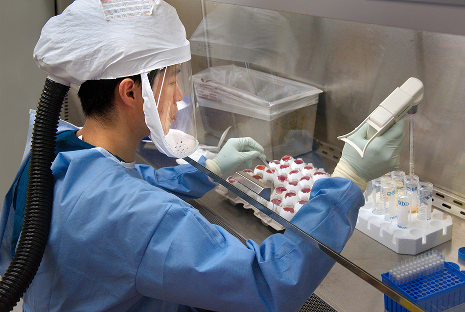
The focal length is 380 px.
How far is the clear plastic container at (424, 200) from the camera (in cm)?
100.6
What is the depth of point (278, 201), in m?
1.214
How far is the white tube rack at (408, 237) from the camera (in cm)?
92.0
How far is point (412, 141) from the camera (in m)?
1.017
